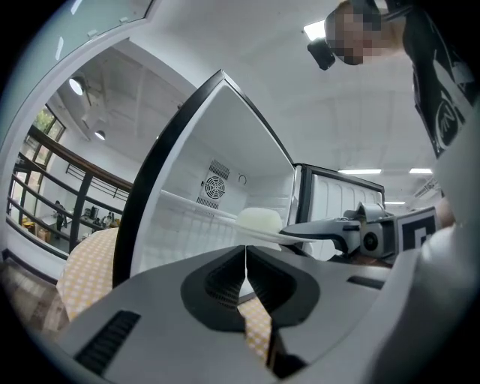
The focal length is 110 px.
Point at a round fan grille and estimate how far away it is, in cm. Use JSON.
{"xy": [214, 186], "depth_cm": 39.8}
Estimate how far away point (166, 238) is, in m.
0.283
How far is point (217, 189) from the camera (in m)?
0.406
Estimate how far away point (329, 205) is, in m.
0.338
